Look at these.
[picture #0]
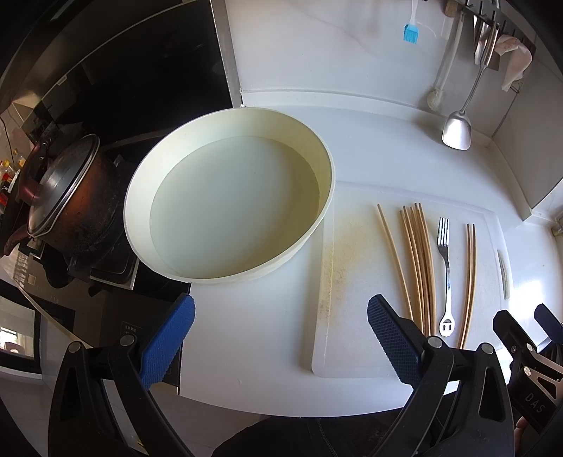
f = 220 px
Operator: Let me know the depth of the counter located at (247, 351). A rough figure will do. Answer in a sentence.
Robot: The depth is 23 cm.
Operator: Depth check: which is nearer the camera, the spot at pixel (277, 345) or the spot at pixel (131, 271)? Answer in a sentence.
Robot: The spot at pixel (277, 345) is nearer the lens.
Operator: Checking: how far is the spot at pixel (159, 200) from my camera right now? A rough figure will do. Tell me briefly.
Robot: About 31 cm from the camera.
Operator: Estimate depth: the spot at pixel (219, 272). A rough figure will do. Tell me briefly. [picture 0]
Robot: Maybe 25 cm.
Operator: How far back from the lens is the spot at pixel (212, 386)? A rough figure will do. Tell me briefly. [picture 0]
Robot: Roughly 21 cm.
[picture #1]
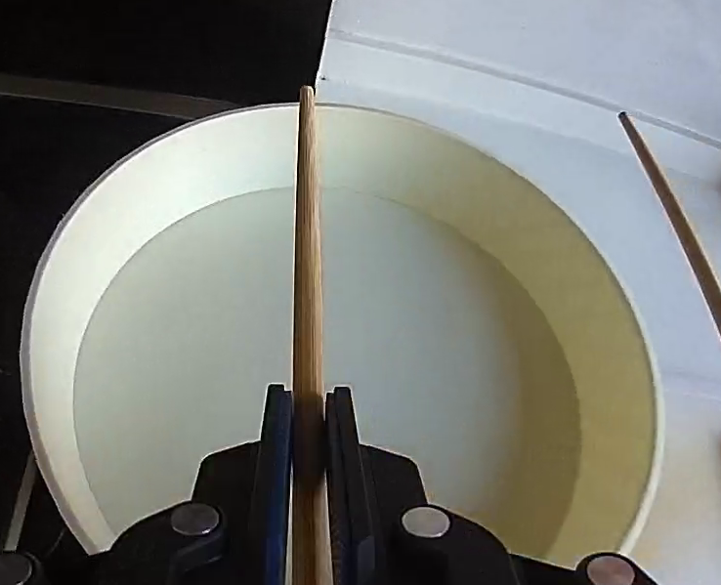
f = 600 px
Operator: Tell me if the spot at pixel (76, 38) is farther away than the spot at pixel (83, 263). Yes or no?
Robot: Yes.
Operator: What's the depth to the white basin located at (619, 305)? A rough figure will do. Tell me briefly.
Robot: Roughly 30 cm from the viewpoint.
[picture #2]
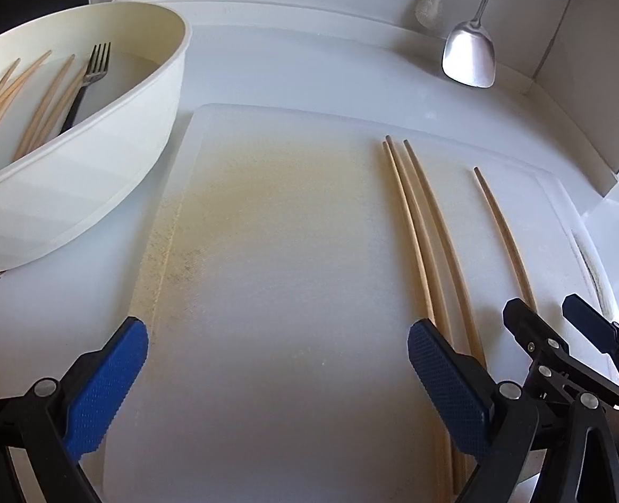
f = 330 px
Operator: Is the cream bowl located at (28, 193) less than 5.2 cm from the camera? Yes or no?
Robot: No.
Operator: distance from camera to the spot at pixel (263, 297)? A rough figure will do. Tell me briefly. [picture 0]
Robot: Maybe 26 cm.
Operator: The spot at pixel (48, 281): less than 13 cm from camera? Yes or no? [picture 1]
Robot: No.
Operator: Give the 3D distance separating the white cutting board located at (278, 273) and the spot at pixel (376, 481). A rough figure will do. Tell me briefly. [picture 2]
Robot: Roughly 11 cm.
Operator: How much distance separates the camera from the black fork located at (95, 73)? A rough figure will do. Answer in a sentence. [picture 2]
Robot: I'd estimate 21 cm.
